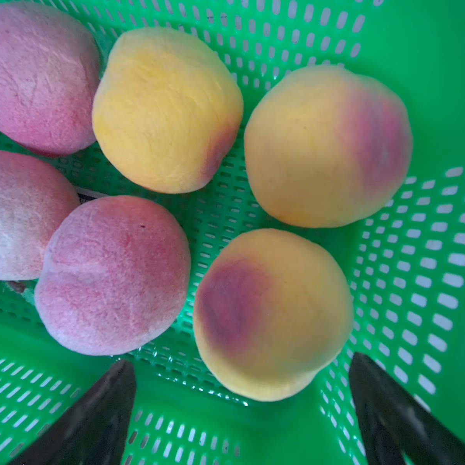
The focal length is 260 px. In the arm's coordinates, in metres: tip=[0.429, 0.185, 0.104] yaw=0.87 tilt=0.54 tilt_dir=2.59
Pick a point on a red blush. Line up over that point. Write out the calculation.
Red blush: at (228, 305)
Going straight down, the gripper lands at: (245, 358)
Gap right in the picture ≈ -0.008 m
Gap up in the picture ≈ 0.020 m
Picture right, in the arm's axes = (cos(yaw), sin(yaw)) = (cos(0.87), sin(0.87)) = (0.645, 0.764)
Picture up, in the arm's axes = (-sin(yaw), cos(yaw)) = (-0.764, 0.645)
Move = gap right × picture right + gap up × picture up = -0.008 × (0.645, 0.764) + 0.020 × (-0.764, 0.645) = (-0.020, 0.007) m
Target = tip + move = (0.429, 0.185) + (-0.020, 0.007) = (0.409, 0.192) m
Length of the move = √((-0.020)² + 0.007²) = 0.021 m
Lined up before moving (within 0.02 m)? 0.021 ≥ 0.02, so no
